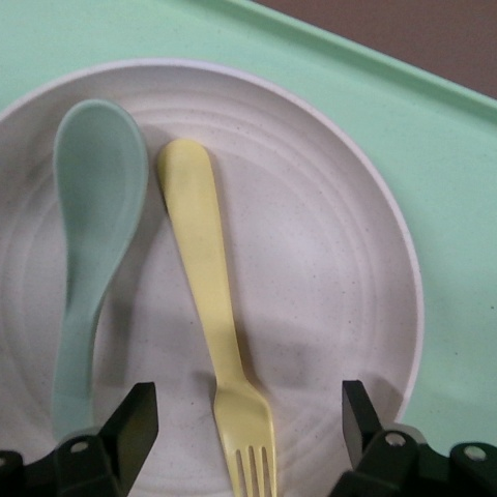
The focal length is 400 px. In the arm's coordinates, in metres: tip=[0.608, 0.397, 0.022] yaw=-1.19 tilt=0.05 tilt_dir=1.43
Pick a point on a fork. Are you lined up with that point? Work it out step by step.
Fork: at (242, 413)
Going straight down, the gripper lands at: (252, 382)
Offset right in the picture ≈ -0.004 m
Offset up in the picture ≈ -0.013 m
Picture right, in the arm's axes = (cos(yaw), sin(yaw)) = (cos(-1.19), sin(-1.19)) = (0.372, -0.928)
Picture up, in the arm's axes = (-sin(yaw), cos(yaw)) = (0.928, 0.372)
Move = offset right × picture right + offset up × picture up = -0.004 × (0.372, -0.928) + (-0.013) × (0.928, 0.372) = (-0.014, -0.001) m
Target = tip + move = (0.608, 0.397) + (-0.014, -0.001) = (0.594, 0.396) m
Distance to move = √((-0.014)² + (-0.001)²) = 0.014 m
Lined up (within 0.02 m)? 0.014 < 0.02, so yes
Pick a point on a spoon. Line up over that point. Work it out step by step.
Spoon: at (99, 155)
Going straight down, the gripper lands at: (252, 382)
Offset right in the picture ≈ -0.057 m
Offset up in the picture ≈ 0.098 m
Picture right, in the arm's axes = (cos(yaw), sin(yaw)) = (cos(-1.19), sin(-1.19)) = (0.372, -0.928)
Picture up, in the arm's axes = (-sin(yaw), cos(yaw)) = (0.928, 0.372)
Move = offset right × picture right + offset up × picture up = -0.057 × (0.372, -0.928) + 0.098 × (0.928, 0.372) = (0.070, 0.089) m
Target = tip + move = (0.608, 0.397) + (0.070, 0.089) = (0.678, 0.486) m
Distance to move = √(0.070² + 0.089²) = 0.113 m
Lined up before moving (within 0.02 m)? 0.113 ≥ 0.02, so no
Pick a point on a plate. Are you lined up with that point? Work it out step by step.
Plate: at (325, 274)
Going straight down, the gripper lands at: (252, 382)
Offset right in the picture ≈ 0.033 m
Offset up in the picture ≈ 0.047 m
Picture right, in the arm's axes = (cos(yaw), sin(yaw)) = (cos(-1.19), sin(-1.19)) = (0.372, -0.928)
Picture up, in the arm's axes = (-sin(yaw), cos(yaw)) = (0.928, 0.372)
Move = offset right × picture right + offset up × picture up = 0.033 × (0.372, -0.928) + 0.047 × (0.928, 0.372) = (0.056, -0.013) m
Target = tip + move = (0.608, 0.397) + (0.056, -0.013) = (0.664, 0.384) m
Distance to move = √(0.056² + (-0.013)²) = 0.057 m
Lined up (within 0.02 m)? 0.057 ≥ 0.02, so no
